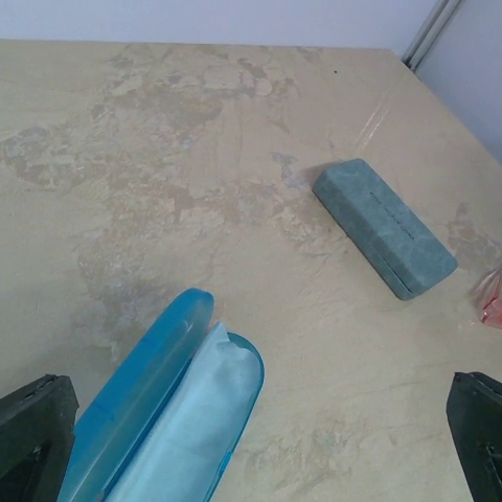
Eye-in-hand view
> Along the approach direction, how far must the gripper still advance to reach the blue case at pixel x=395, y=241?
Close to 11.6 inches.
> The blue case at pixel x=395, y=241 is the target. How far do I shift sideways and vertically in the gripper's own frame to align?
Shift 5.2 inches right and 3.5 inches down.
